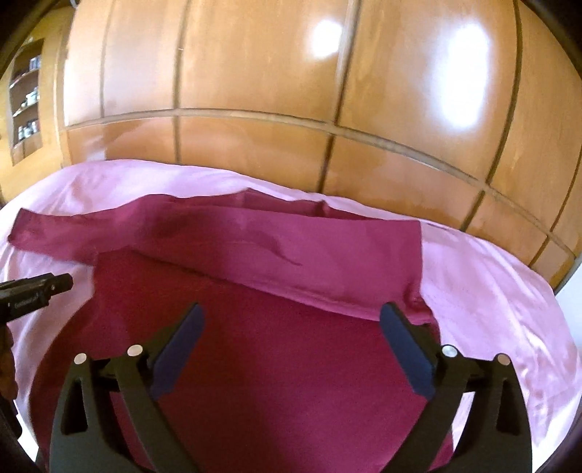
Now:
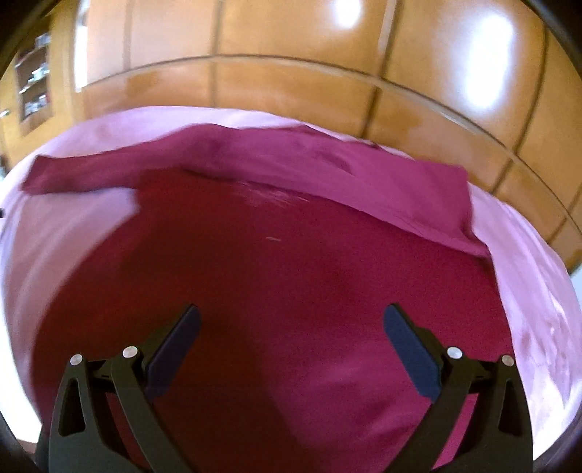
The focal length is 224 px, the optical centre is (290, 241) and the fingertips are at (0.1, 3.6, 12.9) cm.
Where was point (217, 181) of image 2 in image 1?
[162, 266]
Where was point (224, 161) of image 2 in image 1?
[167, 241]
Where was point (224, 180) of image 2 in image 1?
[167, 264]
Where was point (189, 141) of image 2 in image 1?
[140, 216]
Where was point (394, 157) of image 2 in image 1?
[332, 222]
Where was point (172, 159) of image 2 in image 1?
[124, 238]
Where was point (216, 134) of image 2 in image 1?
[165, 207]
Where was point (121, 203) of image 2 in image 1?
[83, 281]
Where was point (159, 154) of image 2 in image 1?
[114, 231]
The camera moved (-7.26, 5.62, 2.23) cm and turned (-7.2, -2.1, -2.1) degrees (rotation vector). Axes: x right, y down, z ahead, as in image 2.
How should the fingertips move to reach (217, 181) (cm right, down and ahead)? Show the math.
Same point in image 1: (162, 266)
Lens distortion: too large to triangulate
Depth ~ 22.8 cm
Right of the camera ~ -7.9 cm
Down from the camera ~ -6.5 cm
From the fingertips = (right, down, depth) - fingertips = (-7.9, -6.5, 22.8) - (0.1, 3.6, 12.9) = (-8.0, -10.1, 9.9) cm
Between the fingers? no
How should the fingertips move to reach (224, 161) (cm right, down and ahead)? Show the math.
Same point in image 1: (167, 241)
Lens distortion: too large to triangulate
Depth ~ 24.0 cm
Right of the camera ~ -7.6 cm
Down from the camera ~ -9.3 cm
From the fingertips = (right, down, depth) - fingertips = (-7.6, -9.3, 24.0) - (0.1, 3.6, 12.9) = (-7.7, -12.9, 11.1) cm
Between the fingers? no
